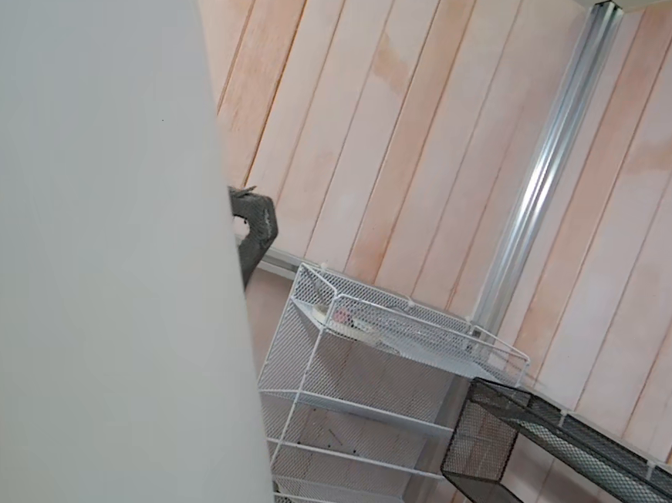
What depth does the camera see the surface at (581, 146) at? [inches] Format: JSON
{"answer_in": 33}
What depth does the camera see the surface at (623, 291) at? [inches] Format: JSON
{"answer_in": 28}
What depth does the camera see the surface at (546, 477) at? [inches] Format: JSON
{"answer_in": 29}
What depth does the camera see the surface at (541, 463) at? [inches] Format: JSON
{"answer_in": 30}
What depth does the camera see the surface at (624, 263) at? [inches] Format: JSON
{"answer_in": 29}
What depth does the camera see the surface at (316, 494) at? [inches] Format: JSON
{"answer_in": 28}
